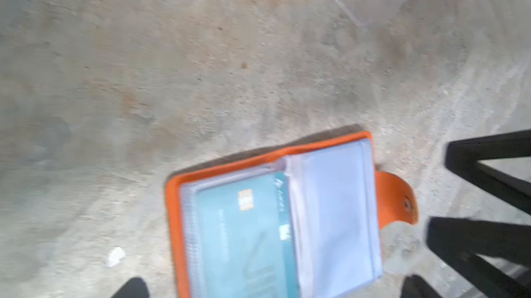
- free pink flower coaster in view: no
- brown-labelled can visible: no
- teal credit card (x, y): <251, 259>
